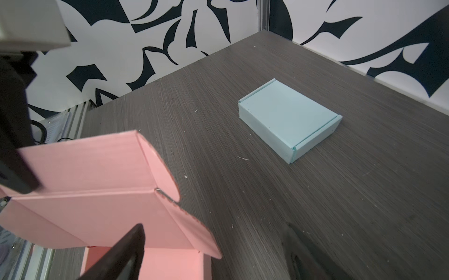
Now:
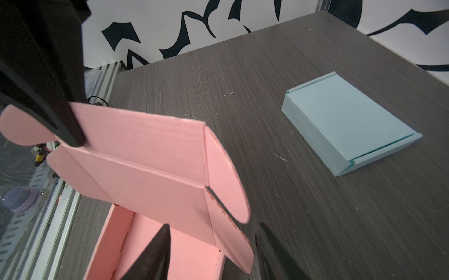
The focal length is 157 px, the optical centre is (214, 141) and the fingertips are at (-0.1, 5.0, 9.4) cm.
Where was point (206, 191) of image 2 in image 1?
[157, 193]
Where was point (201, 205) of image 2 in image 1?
[161, 209]
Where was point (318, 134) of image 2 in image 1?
[267, 131]
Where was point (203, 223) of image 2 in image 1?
[173, 228]
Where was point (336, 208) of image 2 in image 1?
[292, 190]
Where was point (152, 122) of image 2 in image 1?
[96, 143]
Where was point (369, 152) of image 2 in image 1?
[306, 137]
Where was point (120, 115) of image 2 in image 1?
[67, 146]
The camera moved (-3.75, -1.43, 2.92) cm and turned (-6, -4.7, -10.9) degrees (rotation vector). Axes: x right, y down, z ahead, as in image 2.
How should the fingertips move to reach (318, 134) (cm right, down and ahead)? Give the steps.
In image 1: (267, 131)
Lens distortion: small
Without the rotation = (267, 131) rotated by (6, 4.7, 10.9) degrees = (285, 126)
Disparity in x = 285 - 318 = -33 px
Pixels from centre = 285 - 214 = 71 px
Depth = (focal length * move right - pixels from centre * move ahead) / disparity = (157 * (-3.75) - 71 * 2.92) / (-33) = (-588.75 - 207.32) / (-33) = -796.07 / (-33) = 24.1 cm
Right of the camera = (x - centre x) * depth / focal length = (318 - 214) * 24.1 / 157 = 16.0 cm
Down from the camera = (y - centre y) * depth / focal length = (134 - 141) * 24.1 / 157 = -1.1 cm
From the fingertips = (right, down, depth) - fingertips = (16.0, -1.1, 24.1) - (-0.1, 5.0, 9.4) = (16.1, -6.1, 14.7) cm
Is that point where the fingertips would close? no
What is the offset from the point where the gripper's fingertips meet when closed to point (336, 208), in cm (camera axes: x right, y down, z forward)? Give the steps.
In image 1: (292, 190)
Lens distortion: small
Without the rotation = (292, 190) rotated by (6, 4.7, 10.9) degrees = (296, 189)
Disparity in x = 296 - 336 = -40 px
Pixels from centre = 296 - 214 = 82 px
Depth = (focal length * move right - pixels from centre * move ahead) / disparity = (157 * (-3.75) - 82 * 2.92) / (-40) = (-588.75 - 239.44) / (-40) = -828.19 / (-40) = 20.7 cm
Right of the camera: about 16.2 cm
Down from the camera: about 8.3 cm
From the fingertips = (right, down, depth) - fingertips = (16.2, 8.3, 20.7) - (-0.1, 5.0, 9.4) = (16.3, 3.3, 11.3) cm
Is that point where the fingertips would close? no
